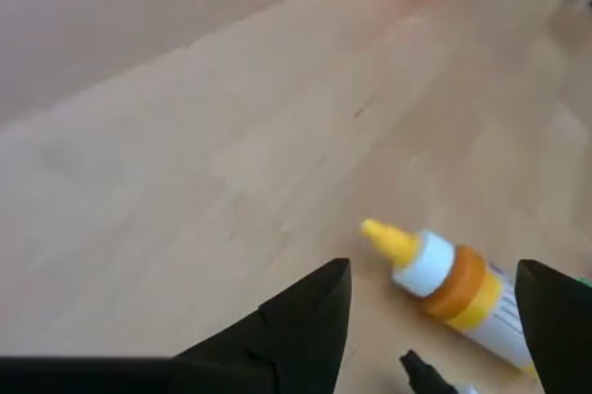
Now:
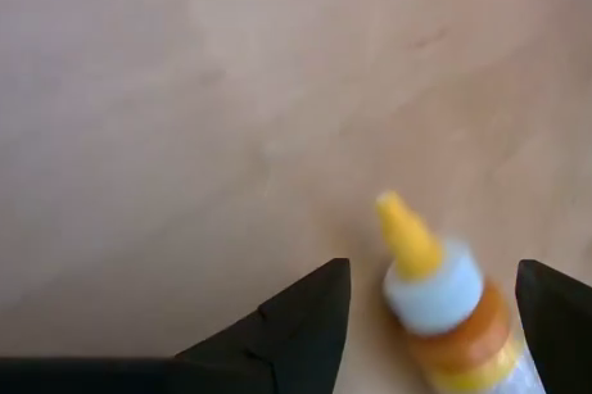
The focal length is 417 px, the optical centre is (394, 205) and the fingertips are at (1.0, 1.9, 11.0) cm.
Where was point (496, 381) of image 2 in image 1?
[490, 307]
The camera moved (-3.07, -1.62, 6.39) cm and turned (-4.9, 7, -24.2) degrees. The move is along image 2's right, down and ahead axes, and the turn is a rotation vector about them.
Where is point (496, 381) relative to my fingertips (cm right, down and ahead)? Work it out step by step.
Match in image 1: (490, 307)
Lens distortion: small
Corrected for the turn = (490, 307) rotated by (4.9, -7, 24.2) degrees = (397, 288)
Parallax in x = 397 - 496 = -99 px
Pixels from centre = 397 - 394 = 3 px
Depth = (focal length · move right - pixels from centre · move ahead) / parallax = (417 · (-3.07) - 3 · 6.39) / (-99) = (-1280.19 - 19.17) / (-99) = -1299.36 / (-99) = 13.1 cm
Right of the camera = (x - centre x) · depth / focal length = (496 - 394) · 13.1 / 417 = 3.2 cm
Down from the camera = (y - centre y) · depth / focal length = (381 - 205) · 13.1 / 417 = 5.5 cm
From the fingertips = (right, down, depth) - fingertips = (3.2, 5.5, 13.1) - (1.0, 1.9, 11.0) = (2.2, 3.6, 2.1) cm
Is that point where the fingertips would close? no
